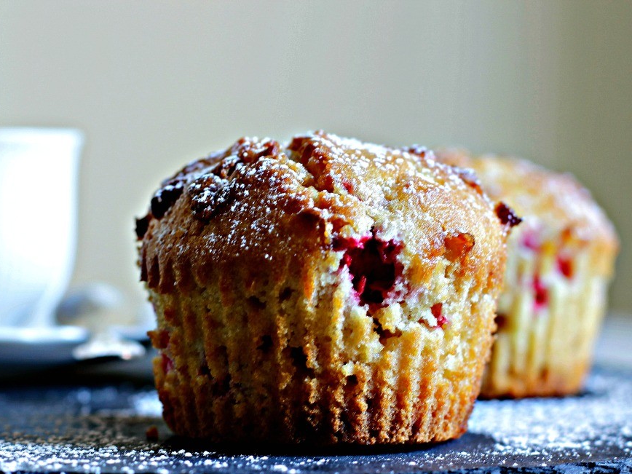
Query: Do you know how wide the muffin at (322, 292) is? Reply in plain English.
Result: About 7.0cm.
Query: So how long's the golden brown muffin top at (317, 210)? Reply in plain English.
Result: 7.4cm.
